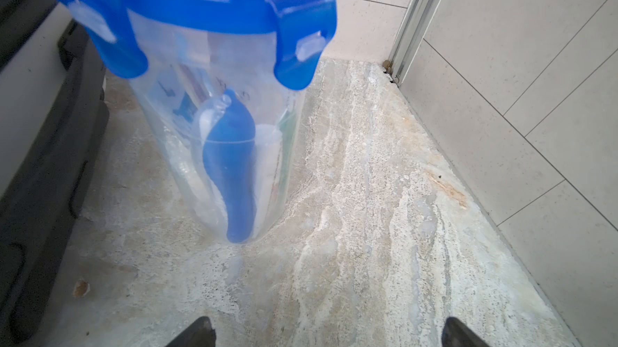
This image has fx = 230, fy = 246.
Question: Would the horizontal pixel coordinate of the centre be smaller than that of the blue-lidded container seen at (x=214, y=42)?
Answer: no

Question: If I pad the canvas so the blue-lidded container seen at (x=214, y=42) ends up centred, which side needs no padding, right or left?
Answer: right

